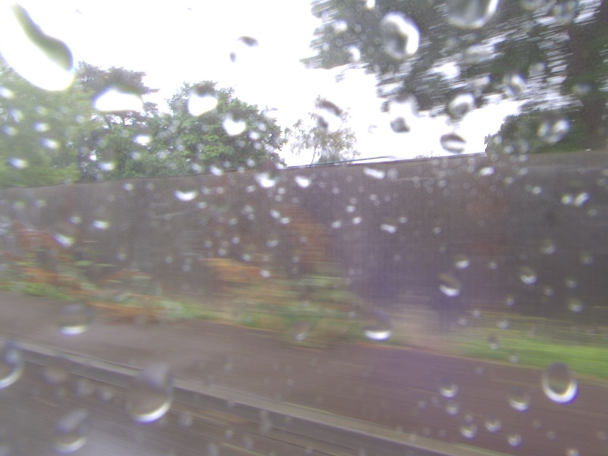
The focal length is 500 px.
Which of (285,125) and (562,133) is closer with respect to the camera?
(562,133)

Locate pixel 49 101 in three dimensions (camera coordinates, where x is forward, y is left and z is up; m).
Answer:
(17.11, 8.30, 4.00)

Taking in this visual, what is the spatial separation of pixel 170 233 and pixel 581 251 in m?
6.11

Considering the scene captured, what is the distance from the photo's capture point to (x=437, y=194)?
5.53 m

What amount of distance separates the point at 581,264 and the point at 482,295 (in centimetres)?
105

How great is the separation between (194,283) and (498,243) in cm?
473

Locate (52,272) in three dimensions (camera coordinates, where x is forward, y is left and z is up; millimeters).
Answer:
(8626, 4111, -702)

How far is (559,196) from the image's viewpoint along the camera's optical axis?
4701 millimetres

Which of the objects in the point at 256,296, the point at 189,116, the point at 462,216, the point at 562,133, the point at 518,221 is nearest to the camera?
the point at 518,221

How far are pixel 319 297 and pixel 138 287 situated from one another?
3905mm

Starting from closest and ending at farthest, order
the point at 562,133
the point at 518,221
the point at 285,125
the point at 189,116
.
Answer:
the point at 518,221, the point at 562,133, the point at 189,116, the point at 285,125

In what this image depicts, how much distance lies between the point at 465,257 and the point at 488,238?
33cm

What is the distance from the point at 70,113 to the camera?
1826cm

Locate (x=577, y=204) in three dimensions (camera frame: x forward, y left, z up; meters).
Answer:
(4.59, -2.67, 0.21)

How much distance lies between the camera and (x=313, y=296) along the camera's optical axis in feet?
21.2

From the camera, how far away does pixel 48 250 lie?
1051cm

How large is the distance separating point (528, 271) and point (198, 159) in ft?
212

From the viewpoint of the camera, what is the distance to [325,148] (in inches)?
2984

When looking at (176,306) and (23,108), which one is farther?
(23,108)

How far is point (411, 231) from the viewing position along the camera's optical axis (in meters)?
5.73

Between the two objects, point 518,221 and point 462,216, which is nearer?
point 518,221

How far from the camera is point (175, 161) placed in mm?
53559

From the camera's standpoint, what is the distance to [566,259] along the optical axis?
15.5 feet
